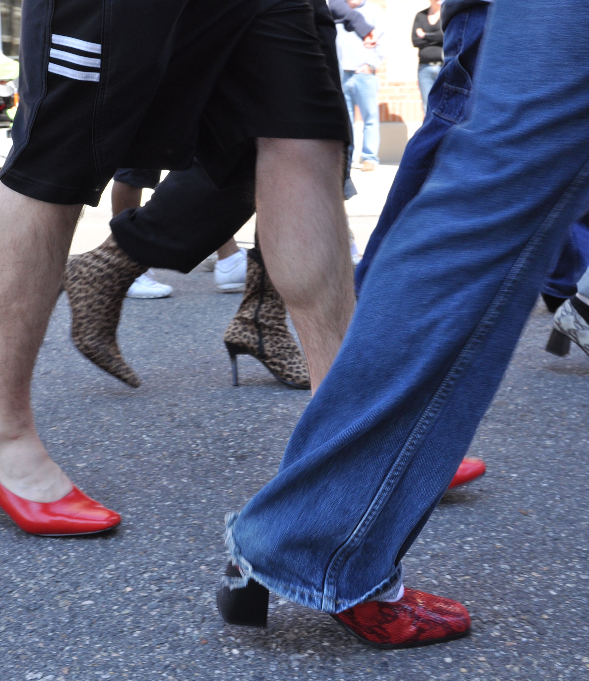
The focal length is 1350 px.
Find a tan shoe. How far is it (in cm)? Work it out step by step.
Pixel: (101, 305)
Edge pixels: (98, 246), (109, 373)
Size in pixels = √((109 - 98)² + (373 - 246)²) = 127 px
Real size ≈ 23.4 cm
Depth = focal length · real size / size in pixels = 1350 · 23.4 / 127 = 248.7 cm
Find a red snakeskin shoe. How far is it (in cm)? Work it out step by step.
Pixel: (406, 620)
Edge pixels: (339, 623), (469, 619)
Size in pixels = √((469 - 339)² + (623 - 619)²) = 130 px
Real size ≈ 15.8 cm
Depth = focal length · real size / size in pixels = 1350 · 15.8 / 130 = 164.1 cm
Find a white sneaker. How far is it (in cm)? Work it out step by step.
Pixel: (148, 287)
Edge pixels: (129, 286), (173, 289)
Size in pixels = √((173 - 129)² + (289 - 286)²) = 44 px
Real size ≈ 12.2 cm
Depth = focal length · real size / size in pixels = 1350 · 12.2 / 44 = 374.3 cm
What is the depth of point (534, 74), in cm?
142.5
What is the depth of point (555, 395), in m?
2.650
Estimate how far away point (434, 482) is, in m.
1.534
